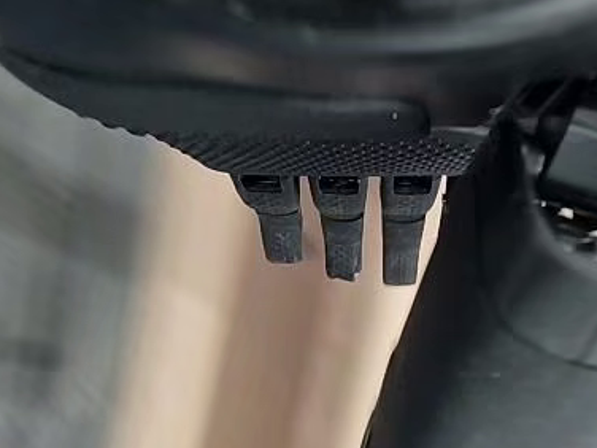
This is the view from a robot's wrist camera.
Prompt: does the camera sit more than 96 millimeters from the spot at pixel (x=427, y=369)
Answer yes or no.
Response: no

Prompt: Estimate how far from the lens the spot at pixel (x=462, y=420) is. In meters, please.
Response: 0.06 meters, roughly.

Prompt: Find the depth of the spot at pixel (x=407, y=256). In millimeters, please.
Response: It's roughly 159 millimeters from the lens.

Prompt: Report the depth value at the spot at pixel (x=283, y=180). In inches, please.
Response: It's about 6 inches away.

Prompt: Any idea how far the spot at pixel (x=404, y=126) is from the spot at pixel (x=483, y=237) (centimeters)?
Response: I'd say 2 centimeters.

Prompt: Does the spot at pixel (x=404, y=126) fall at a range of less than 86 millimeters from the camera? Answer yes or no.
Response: yes

